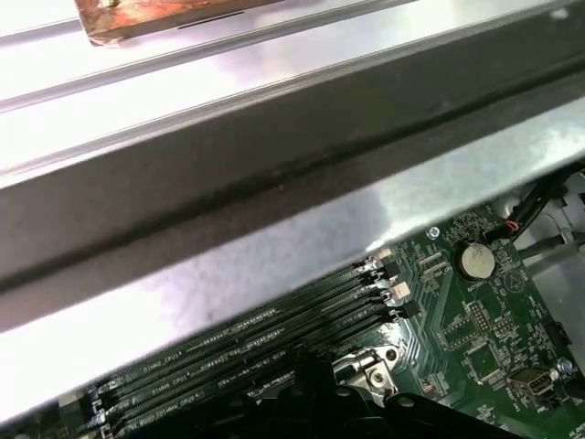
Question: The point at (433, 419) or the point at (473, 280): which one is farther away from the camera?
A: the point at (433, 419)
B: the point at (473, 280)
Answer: B

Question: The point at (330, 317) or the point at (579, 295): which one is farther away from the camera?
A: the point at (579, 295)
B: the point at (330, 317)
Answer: A

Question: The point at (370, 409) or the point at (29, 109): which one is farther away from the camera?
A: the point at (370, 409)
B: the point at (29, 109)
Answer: B

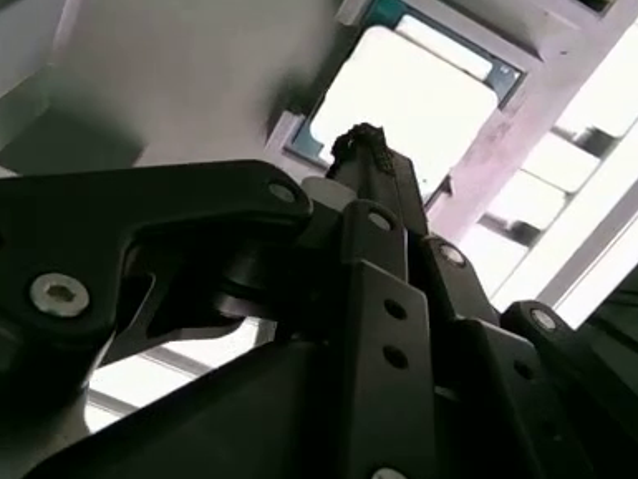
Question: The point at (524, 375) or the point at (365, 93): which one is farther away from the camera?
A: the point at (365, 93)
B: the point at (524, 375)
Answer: A

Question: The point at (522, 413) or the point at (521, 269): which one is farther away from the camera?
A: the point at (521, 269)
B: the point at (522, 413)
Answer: A

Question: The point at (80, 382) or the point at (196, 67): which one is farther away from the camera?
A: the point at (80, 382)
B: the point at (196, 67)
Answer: B

